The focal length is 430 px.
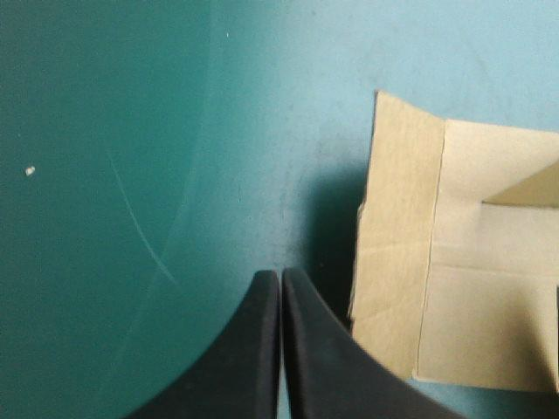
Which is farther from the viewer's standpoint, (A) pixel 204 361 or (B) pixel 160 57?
(B) pixel 160 57

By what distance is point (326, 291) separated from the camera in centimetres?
29.3

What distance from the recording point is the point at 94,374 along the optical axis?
0.267 m

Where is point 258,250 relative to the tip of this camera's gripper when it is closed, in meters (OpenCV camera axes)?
(-0.014, 0.011, 0.172)

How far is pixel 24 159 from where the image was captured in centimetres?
28.7

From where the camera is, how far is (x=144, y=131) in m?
0.299

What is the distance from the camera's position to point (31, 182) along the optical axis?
28.4 cm

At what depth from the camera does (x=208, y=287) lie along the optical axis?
0.933 feet

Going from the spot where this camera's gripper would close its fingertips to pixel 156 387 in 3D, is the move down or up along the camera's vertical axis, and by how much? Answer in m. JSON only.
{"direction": "down", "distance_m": 0.092}

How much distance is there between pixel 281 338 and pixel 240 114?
223 millimetres

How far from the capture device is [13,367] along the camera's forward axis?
262mm

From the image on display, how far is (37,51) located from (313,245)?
233mm

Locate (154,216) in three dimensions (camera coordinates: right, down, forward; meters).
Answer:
(-0.081, 0.019, 0.289)

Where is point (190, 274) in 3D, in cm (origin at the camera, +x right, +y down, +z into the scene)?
(-5.6, 5.7, 28.5)

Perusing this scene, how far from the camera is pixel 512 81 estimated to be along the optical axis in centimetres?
34.1

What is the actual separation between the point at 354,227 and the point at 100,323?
17.7 centimetres

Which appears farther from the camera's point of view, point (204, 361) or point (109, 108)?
point (109, 108)

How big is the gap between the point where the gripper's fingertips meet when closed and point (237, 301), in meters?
0.173

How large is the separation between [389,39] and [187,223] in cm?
20.8

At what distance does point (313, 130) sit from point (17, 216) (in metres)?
0.204

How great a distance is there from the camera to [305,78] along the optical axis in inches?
12.64

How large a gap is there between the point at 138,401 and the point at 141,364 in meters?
0.022

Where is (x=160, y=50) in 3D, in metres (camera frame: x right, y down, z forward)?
(-0.083, -0.099, 0.312)

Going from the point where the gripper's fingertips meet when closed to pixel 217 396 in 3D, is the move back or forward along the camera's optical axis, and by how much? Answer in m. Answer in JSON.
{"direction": "back", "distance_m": 0.057}
